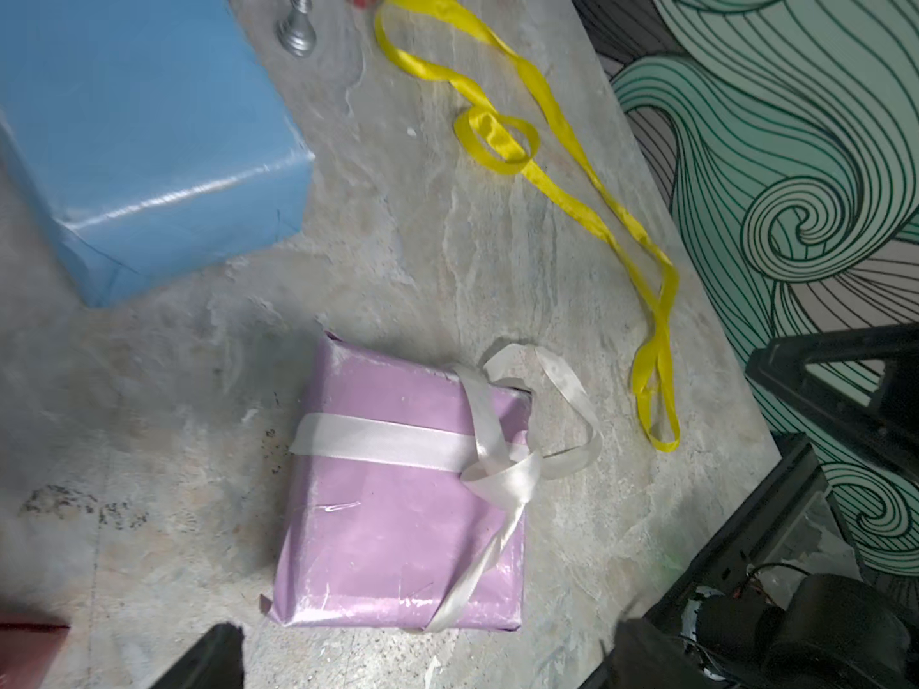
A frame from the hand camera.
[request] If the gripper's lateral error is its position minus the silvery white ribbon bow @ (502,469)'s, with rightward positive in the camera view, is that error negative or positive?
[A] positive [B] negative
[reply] [B] negative
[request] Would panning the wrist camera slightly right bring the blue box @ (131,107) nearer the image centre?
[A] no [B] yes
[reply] [A] no
